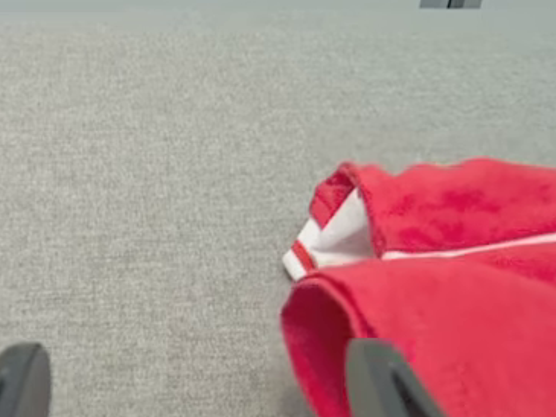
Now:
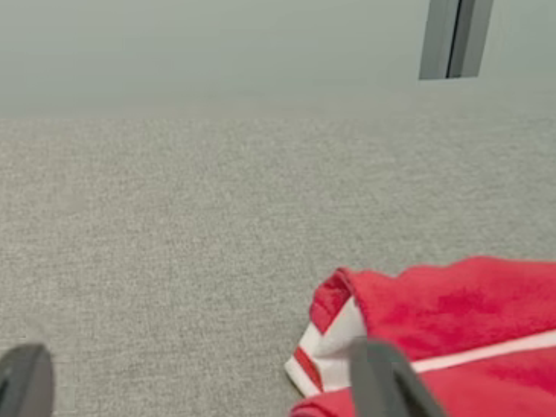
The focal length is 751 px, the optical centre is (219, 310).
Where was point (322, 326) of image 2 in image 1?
[322, 220]
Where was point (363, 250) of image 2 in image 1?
[363, 157]
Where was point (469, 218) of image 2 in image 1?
[470, 135]
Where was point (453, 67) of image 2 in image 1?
out of view
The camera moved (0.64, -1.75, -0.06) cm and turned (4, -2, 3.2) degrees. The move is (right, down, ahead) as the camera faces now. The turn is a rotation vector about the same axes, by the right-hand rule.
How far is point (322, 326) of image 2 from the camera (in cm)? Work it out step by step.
Same point in image 1: (322, 220)
Lens distortion: small
Without the rotation = (322, 220) rotated by (-4, 2, -3.2) degrees = (344, 266)
Disparity in y = 266 - 326 = -60 px
Pixels from centre = 266 - 310 = -44 px
Depth = (focal length · move down - pixels from centre · move ahead) / disparity = (751 · (-1.75) - (-44) · (-0.06)) / (-60) = (-1314.25 - 2.64) / (-60) = -1316.89 / (-60) = 21.9 cm
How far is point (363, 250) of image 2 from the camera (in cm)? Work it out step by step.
Same point in image 1: (363, 157)
Lens distortion: small
Without the rotation = (363, 157) rotated by (-4, 2, -3.2) degrees = (381, 202)
Disparity in y = 202 - 250 = -48 px
Pixels from centre = 202 - 310 = -108 px
Depth = (focal length · move down - pixels from centre · move ahead) / disparity = (751 · (-1.75) - (-108) · (-0.06)) / (-48) = (-1314.25 - 6.48) / (-48) = -1320.73 / (-48) = 27.5 cm
